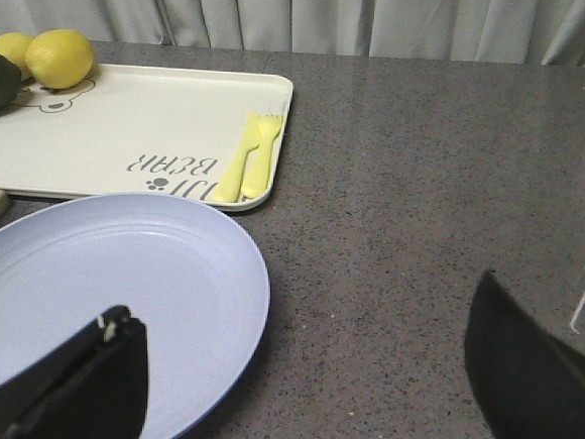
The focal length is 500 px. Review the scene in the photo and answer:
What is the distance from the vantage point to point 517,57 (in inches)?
26.88

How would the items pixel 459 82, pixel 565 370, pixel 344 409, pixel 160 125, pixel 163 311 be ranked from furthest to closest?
pixel 459 82 > pixel 160 125 > pixel 163 311 > pixel 344 409 > pixel 565 370

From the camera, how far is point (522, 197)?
0.464 meters

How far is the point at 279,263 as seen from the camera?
0.395 meters

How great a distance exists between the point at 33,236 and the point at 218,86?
315 mm

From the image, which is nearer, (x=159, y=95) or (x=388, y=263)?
(x=388, y=263)

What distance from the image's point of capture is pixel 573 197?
466 mm

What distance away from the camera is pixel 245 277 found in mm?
360

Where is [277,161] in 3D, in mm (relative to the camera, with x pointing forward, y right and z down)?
(492, -15, -57)

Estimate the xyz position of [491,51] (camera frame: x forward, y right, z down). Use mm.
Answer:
(683, 275, -231)

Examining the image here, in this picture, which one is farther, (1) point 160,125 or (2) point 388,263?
(1) point 160,125

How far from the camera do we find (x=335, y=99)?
1.998ft

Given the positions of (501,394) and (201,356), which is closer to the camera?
(501,394)

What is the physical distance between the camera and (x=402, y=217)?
0.440m

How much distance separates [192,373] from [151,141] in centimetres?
28.6

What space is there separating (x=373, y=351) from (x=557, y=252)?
0.615 feet

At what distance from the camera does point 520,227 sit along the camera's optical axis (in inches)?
17.01

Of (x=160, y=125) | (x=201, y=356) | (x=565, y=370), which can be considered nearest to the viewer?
(x=565, y=370)

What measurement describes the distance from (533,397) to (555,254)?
1.191 feet

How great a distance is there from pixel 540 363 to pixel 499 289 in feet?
0.099

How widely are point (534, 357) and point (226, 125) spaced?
0.494 metres

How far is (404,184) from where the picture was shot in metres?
0.476

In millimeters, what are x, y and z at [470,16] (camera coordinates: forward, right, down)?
(657, 237, -270)
